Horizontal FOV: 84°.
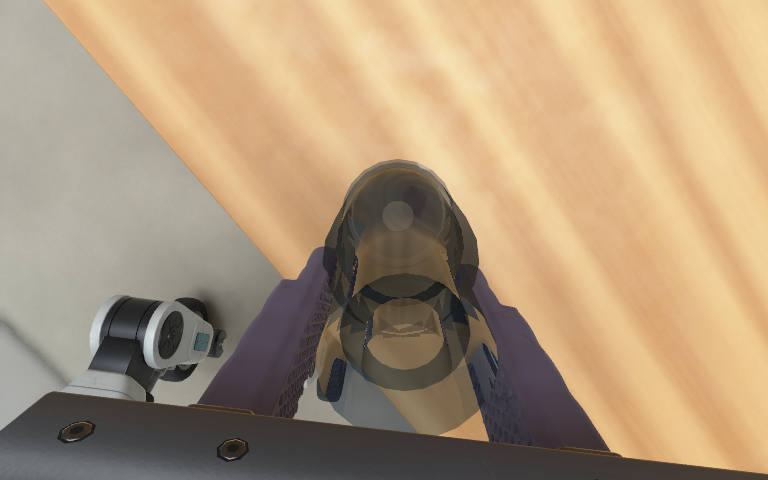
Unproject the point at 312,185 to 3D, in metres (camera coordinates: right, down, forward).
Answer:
(-0.058, -0.044, 0.349)

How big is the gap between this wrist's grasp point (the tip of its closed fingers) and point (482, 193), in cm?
16.8

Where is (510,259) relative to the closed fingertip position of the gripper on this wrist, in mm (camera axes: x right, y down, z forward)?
(101, -2, 152)

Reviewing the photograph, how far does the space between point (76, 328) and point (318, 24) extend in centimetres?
128.1

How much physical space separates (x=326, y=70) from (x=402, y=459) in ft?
1.018

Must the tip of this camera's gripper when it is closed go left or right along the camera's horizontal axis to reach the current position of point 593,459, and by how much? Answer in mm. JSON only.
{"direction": "right", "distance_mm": 31}

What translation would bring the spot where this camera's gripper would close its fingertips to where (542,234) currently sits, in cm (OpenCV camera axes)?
(12.6, -2.3, 14.6)

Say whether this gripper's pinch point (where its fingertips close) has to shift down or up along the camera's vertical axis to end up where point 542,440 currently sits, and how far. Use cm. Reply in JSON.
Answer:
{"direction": "down", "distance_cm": 2.5}

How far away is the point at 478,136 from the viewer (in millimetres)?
336

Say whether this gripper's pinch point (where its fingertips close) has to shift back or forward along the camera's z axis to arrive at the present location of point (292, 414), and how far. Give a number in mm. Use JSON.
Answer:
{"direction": "back", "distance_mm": 90}

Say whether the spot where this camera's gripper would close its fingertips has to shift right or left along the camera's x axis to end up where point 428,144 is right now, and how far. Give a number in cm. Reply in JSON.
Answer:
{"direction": "right", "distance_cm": 3.0}

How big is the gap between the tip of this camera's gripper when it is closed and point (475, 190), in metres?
0.166

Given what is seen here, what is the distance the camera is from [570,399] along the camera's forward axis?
0.357 feet

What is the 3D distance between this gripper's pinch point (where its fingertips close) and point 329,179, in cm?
16.3

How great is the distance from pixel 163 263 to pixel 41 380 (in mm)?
491

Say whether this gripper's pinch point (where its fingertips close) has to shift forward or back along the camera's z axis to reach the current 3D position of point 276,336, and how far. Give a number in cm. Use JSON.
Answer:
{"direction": "back", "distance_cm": 8.8}

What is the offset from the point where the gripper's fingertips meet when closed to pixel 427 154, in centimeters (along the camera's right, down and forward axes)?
(2.9, -8.7, 13.3)

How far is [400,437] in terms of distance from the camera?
0.241 ft

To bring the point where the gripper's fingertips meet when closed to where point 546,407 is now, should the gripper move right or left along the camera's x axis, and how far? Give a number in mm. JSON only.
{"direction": "right", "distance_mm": 34}

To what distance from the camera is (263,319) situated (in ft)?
0.420
